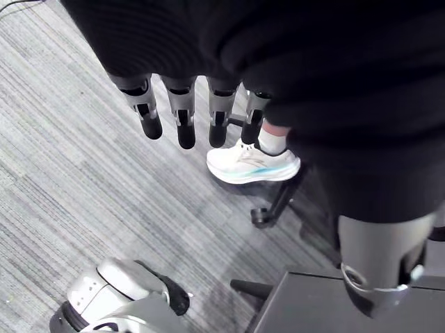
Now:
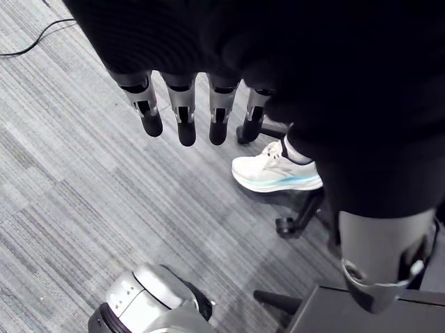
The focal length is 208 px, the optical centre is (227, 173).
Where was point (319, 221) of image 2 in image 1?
[292, 210]
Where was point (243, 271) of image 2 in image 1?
[220, 262]
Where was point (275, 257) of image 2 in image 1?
[251, 247]
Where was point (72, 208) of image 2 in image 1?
[36, 205]
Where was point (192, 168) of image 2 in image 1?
[166, 161]
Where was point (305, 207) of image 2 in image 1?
[278, 197]
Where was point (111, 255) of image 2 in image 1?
[81, 253]
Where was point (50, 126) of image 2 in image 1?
[8, 117]
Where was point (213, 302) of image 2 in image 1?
[190, 294]
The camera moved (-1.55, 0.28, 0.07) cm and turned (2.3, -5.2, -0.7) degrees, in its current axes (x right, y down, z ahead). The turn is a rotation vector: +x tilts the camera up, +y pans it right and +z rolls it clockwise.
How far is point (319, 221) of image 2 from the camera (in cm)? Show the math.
In image 1: (292, 210)
Lens distortion: small
With the camera's turn undone = (292, 210) rotated by (-2.3, 5.2, 0.7) degrees = (313, 221)
Parallax in x = 313 − 319 = -6 px, too small to triangulate
Depth by eye ≈ 70.8 cm
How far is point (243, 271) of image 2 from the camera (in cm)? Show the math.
In image 1: (220, 262)
Lens distortion: small
With the camera's turn undone = (220, 262) rotated by (-2.3, 5.2, 0.7) degrees = (238, 272)
Parallax in x = 238 − 243 = -5 px, too small to triangulate
Depth by eye ≈ 60.0 cm
